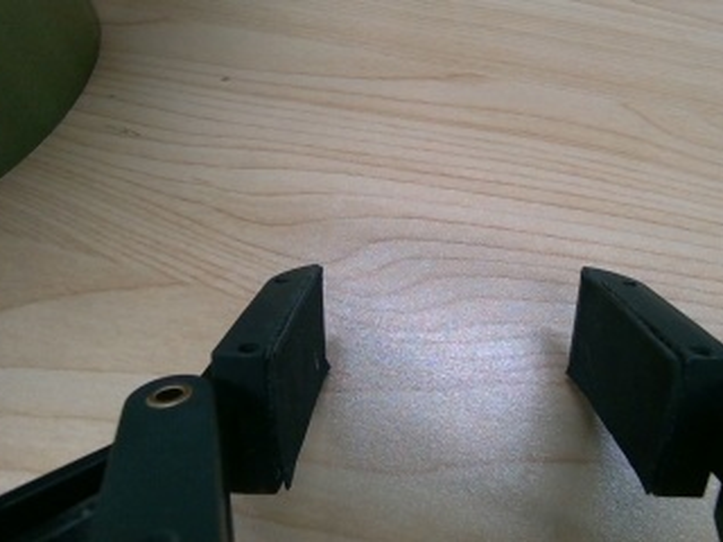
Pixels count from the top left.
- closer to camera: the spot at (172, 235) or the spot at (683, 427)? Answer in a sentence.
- Comparing how far the spot at (172, 235) and the spot at (683, 427) are from the camera, the nearer is the spot at (683, 427).
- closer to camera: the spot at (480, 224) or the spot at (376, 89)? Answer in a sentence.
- Comparing how far the spot at (480, 224) and the spot at (376, 89) are from the camera, the nearer is the spot at (480, 224).
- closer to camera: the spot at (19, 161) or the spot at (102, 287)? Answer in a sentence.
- Comparing how far the spot at (19, 161) and the spot at (102, 287) are from the camera, the nearer is the spot at (102, 287).
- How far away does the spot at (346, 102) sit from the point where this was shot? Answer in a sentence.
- The spot at (346, 102) sits 15.1 centimeters from the camera.
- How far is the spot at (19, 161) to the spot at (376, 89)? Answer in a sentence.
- The spot at (19, 161) and the spot at (376, 89) sit about 10.4 centimeters from each other.
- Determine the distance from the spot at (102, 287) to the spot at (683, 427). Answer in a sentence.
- Going straight from the spot at (102, 287) to the spot at (683, 427) covers 12.4 centimeters.
